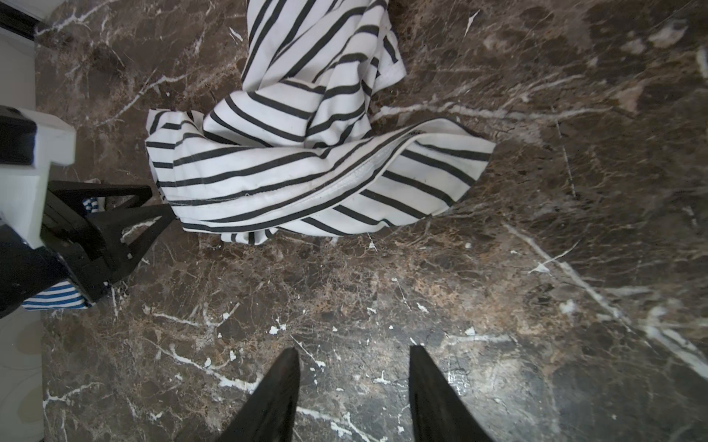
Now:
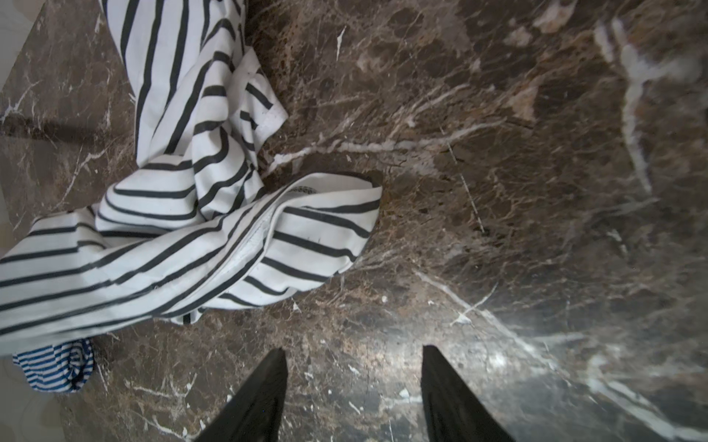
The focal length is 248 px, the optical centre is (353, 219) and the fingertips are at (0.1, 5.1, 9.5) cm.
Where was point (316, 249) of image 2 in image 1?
[421, 188]
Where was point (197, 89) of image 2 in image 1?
[334, 29]
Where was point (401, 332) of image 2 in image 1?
[478, 276]
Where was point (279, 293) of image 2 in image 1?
[374, 222]
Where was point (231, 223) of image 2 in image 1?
[340, 153]
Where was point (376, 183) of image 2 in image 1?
[486, 142]
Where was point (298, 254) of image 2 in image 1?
[402, 190]
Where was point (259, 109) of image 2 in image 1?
[386, 60]
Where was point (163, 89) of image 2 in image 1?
[286, 26]
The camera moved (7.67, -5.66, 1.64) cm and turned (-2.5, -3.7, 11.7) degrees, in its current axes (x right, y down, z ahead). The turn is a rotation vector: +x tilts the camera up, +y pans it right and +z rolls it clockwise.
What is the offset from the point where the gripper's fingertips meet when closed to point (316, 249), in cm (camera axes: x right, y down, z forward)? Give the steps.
Same point in image 1: (421, 188)
Lens distortion: small
Without the rotation = (421, 188) rotated by (2.5, 3.7, -11.7) degrees = (430, 161)
Disparity in x = 430 − 316 = 114 px
Pixels from centre = 430 − 353 = 77 px
Depth = (focal length × move right − pixels from centre × move ahead) / disparity = (248 × 7.67 − 77 × 1.64) / 114 = (1902.16 − 126.28) / 114 = 1775.88 / 114 = 15.6 cm
Right of the camera = (x − centre x) × depth / focal length = (316 − 353) × 15.6 / 248 = -2.3 cm
Down from the camera = (y − centre y) × depth / focal length = (249 − 219) × 15.6 / 248 = 1.9 cm
From the fingertips = (right, down, depth) − fingertips = (-2.3, 1.9, 15.6) − (0.1, 5.1, 9.5) = (-2.4, -3.2, 6.1) cm
Between the fingers? no
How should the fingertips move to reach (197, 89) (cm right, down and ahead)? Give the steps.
Same point in image 1: (334, 29)
Lens distortion: small
Without the rotation = (334, 29) rotated by (2.5, 3.7, -11.7) degrees = (309, 19)
Disparity in x = 309 − 197 = 112 px
Pixels from centre = 309 − 353 = -44 px
Depth = (focal length × move right − pixels from centre × move ahead) / disparity = (248 × 7.67 − (-44) × 1.64) / 112 = (1902.16 − (-72.16)) / 112 = 1974.32 / 112 = 17.6 cm
Right of the camera ≈ -11.1 cm
Down from the camera ≈ -8.6 cm
From the fingertips = (right, down, depth) − fingertips = (-11.1, -8.6, 17.6) − (0.1, 5.1, 9.5) = (-11.2, -13.7, 8.1) cm
Between the fingers? no
